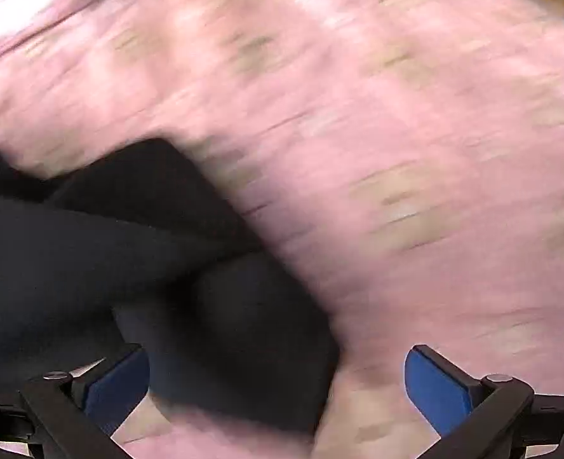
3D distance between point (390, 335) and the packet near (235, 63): No packet visible
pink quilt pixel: (426, 130)
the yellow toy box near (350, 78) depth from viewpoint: No yellow toy box visible
